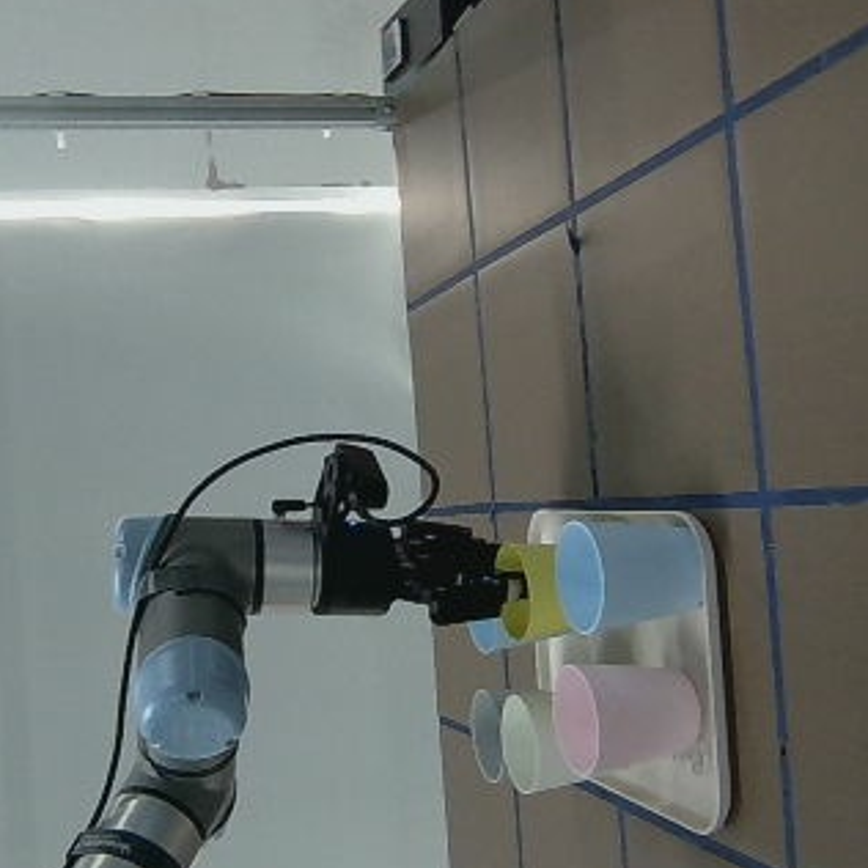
Figure out the length of the cup at (616, 715). (Unit: centimeters)
=> around 10.1 centimetres
